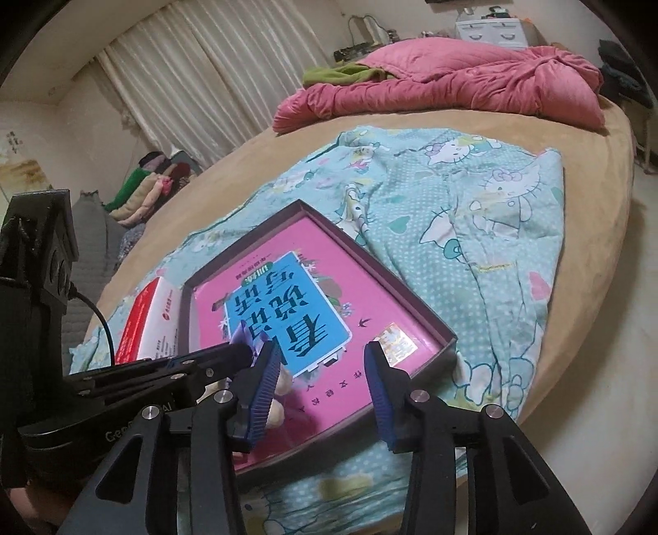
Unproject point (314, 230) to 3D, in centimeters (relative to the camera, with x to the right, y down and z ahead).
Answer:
(-1.4, -6.9, 33.9)

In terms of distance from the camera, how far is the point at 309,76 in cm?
80.9

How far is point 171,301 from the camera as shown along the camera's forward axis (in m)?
0.304

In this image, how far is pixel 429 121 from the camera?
451 mm

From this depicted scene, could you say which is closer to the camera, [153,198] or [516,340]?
[516,340]

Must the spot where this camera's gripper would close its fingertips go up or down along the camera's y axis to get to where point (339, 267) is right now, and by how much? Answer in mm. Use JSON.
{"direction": "up", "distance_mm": 52}

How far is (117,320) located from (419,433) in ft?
2.583

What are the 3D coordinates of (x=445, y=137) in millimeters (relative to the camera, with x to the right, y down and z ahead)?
(202, -241, 341)

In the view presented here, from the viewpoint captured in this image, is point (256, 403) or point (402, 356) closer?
point (256, 403)

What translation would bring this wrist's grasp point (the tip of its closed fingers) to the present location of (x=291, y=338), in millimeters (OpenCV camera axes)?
(-32, 16, 103)

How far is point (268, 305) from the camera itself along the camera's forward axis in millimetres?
276

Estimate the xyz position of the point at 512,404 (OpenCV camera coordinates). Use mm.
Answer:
(123, 81, 118)

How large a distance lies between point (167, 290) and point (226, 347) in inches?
9.16

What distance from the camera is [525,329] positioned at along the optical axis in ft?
0.428

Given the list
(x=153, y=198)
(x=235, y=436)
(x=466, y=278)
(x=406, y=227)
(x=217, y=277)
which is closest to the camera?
(x=235, y=436)

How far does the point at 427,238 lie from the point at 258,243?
0.798 feet

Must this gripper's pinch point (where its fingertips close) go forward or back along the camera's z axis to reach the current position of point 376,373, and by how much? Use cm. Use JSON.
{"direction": "back", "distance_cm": 3.5}

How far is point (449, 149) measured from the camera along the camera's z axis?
0.317 meters

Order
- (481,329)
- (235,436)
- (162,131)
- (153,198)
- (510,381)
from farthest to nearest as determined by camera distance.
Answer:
1. (162,131)
2. (153,198)
3. (481,329)
4. (510,381)
5. (235,436)

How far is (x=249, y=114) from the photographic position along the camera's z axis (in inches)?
89.81

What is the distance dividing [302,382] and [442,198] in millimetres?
245

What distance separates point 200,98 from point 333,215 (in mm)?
2778

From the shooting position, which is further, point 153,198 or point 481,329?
point 153,198

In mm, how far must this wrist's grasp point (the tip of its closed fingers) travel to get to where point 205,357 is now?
70

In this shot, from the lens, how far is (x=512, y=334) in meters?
0.137

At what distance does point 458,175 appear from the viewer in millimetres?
270

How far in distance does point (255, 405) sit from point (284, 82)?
10.485 ft
